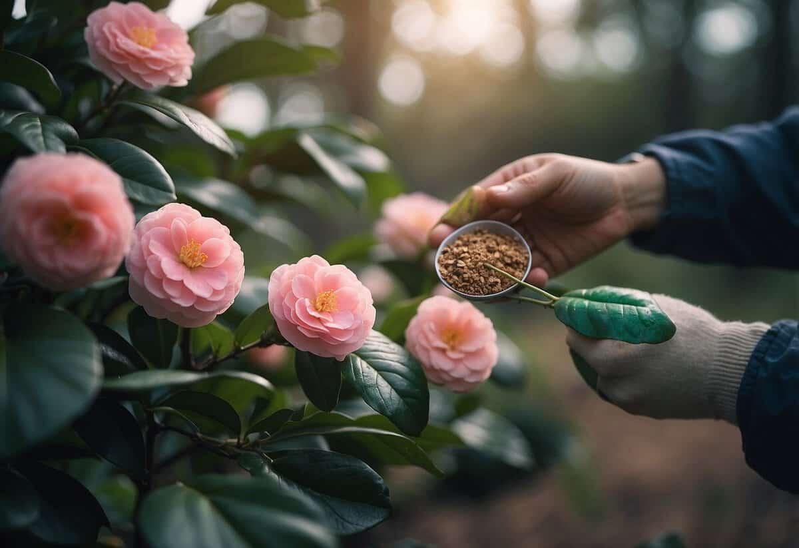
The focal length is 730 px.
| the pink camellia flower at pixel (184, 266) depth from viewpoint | 42.0 centimetres. |
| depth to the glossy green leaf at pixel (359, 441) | 50.4 centimetres. |
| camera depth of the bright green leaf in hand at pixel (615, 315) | 47.0 centimetres. |
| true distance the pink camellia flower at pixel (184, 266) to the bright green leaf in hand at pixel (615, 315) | 26.9 centimetres. |
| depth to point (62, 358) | 35.6 centimetres. |
